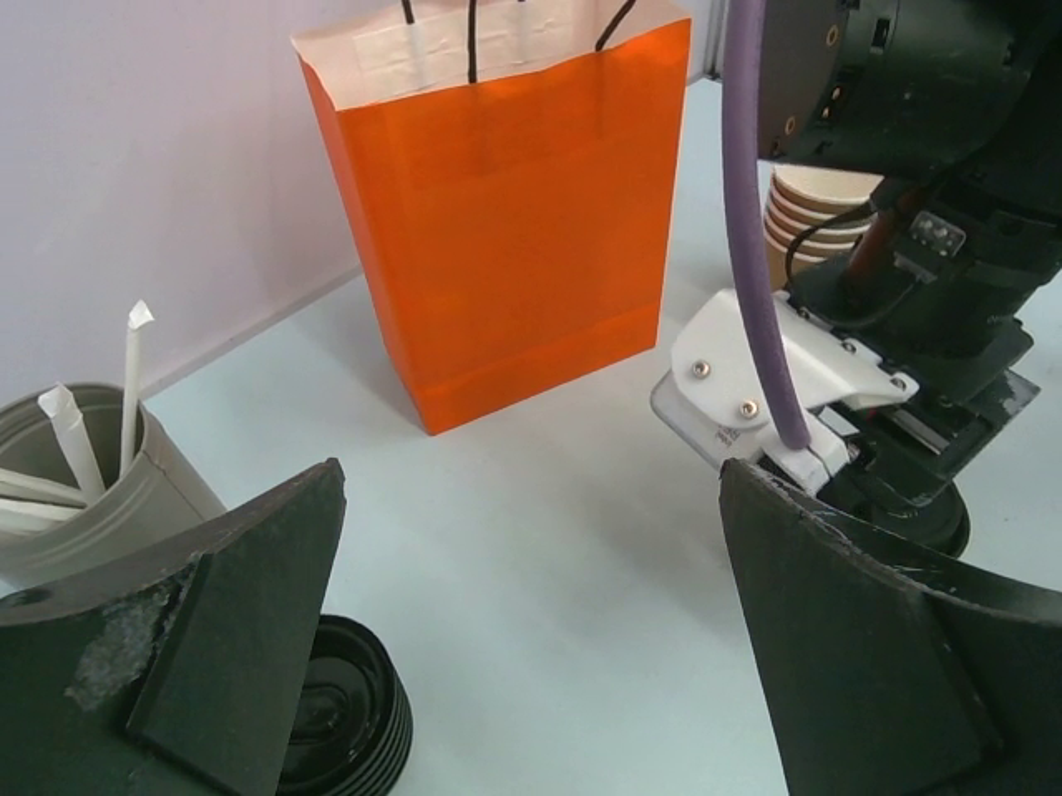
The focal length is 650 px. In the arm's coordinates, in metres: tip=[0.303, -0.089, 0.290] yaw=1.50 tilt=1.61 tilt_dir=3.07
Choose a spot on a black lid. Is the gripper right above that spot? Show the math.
Black lid: pixel (352, 737)
Spot straight below the gripper: (576, 769)
Gap right in the picture: about -0.104 m
Gap up in the picture: about 0.002 m
Picture right, in the arm's axes = (cos(yaw), sin(yaw)) = (cos(1.50), sin(1.50)) = (0.071, 0.997)
Picture up, in the arm's axes = (-sin(yaw), cos(yaw)) = (-0.997, 0.071)
Move = gap right * picture right + gap up * picture up = -0.104 * (0.071, 0.997) + 0.002 * (-0.997, 0.071) = (-0.009, -0.104) m
Goal = tip + move = (0.303, -0.089) + (-0.009, -0.104) = (0.294, -0.193) m
Length of the move = sqrt((-0.009)^2 + (-0.104)^2) = 0.104 m
Lined up (within 0.02 m)? 0.104 >= 0.02, so no
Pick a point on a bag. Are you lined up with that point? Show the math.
Bag: pixel (503, 156)
Spot straight below the gripper: (576, 769)
Gap right in the picture: about -0.021 m
Gap up in the picture: about 0.263 m
Picture right, in the arm's axes = (cos(yaw), sin(yaw)) = (cos(1.50), sin(1.50)) = (0.071, 0.997)
Picture up, in the arm's axes = (-sin(yaw), cos(yaw)) = (-0.997, 0.071)
Move = gap right * picture right + gap up * picture up = -0.021 * (0.071, 0.997) + 0.263 * (-0.997, 0.071) = (-0.264, -0.002) m
Goal = tip + move = (0.303, -0.089) + (-0.264, -0.002) = (0.039, -0.091) m
Length of the move = sqrt((-0.264)^2 + (-0.002)^2) = 0.264 m
Lined up (within 0.02 m)? 0.264 >= 0.02, so no
